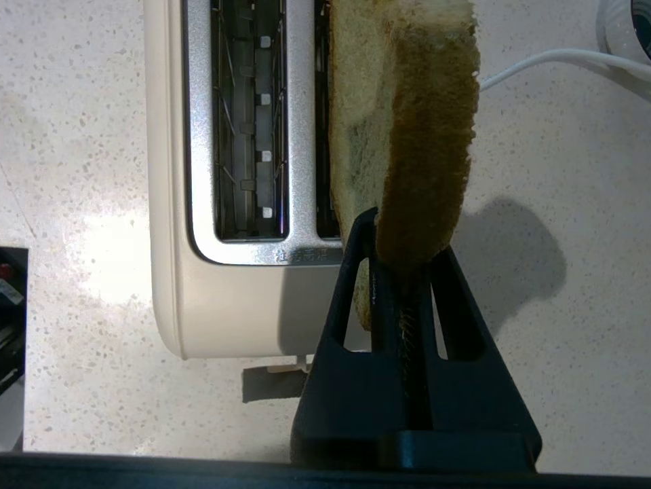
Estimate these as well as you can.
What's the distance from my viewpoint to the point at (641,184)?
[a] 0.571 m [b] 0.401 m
b
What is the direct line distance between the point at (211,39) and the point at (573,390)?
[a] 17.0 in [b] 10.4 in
a
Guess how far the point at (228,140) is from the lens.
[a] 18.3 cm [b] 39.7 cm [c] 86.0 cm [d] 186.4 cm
a
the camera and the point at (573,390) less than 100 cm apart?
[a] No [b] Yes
b
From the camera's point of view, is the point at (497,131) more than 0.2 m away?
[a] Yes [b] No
a
